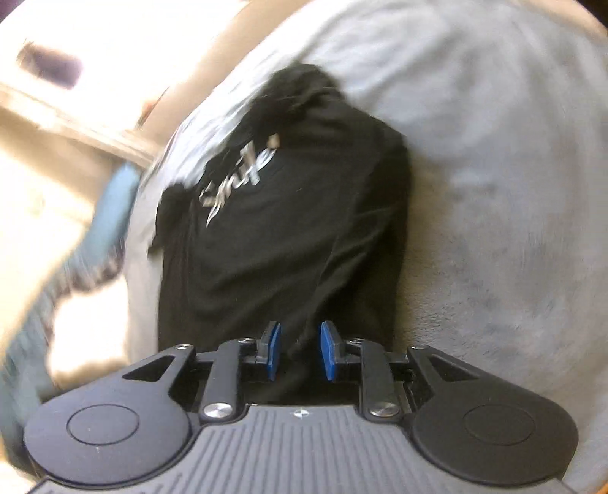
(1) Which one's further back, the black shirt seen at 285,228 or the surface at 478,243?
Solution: the black shirt seen at 285,228
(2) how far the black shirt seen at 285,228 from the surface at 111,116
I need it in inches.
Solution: approx. 73 in
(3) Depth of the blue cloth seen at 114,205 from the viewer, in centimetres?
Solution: approx. 95 cm
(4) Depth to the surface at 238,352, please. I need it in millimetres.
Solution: approx. 86 mm
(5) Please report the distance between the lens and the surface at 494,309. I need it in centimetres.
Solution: approx. 13 cm
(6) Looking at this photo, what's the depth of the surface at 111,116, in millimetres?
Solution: approx. 1350 mm
